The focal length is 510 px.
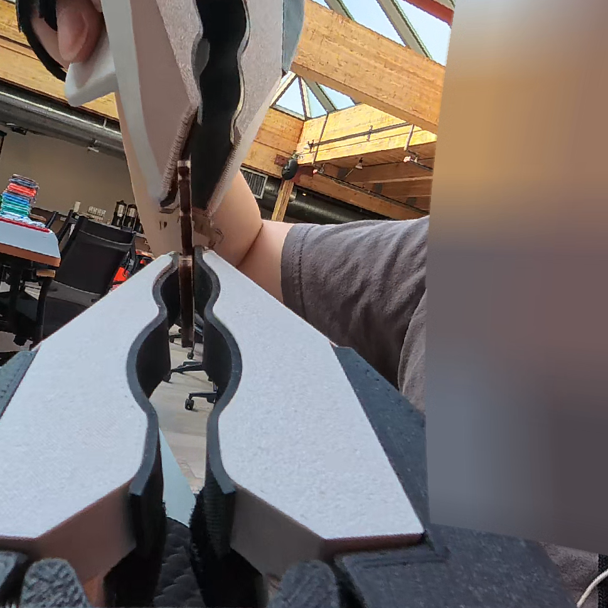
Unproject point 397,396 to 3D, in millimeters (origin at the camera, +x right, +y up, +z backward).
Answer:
(14, -15, -90)

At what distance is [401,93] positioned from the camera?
5.235 m

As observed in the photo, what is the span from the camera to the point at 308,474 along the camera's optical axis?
7.4 centimetres

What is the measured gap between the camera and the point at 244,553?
3.00 inches

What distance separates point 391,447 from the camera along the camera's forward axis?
0.081 metres

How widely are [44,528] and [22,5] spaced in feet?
0.638

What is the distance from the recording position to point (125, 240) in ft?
8.019

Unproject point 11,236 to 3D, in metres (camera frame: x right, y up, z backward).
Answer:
(-1.219, 0.283, -1.902)

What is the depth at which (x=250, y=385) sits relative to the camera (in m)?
0.087

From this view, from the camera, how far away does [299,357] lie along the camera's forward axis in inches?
3.78

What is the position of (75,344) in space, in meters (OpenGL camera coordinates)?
(-0.044, -0.008, -0.090)

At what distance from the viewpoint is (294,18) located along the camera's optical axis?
18.5cm

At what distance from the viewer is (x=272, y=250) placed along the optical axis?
41.6 centimetres
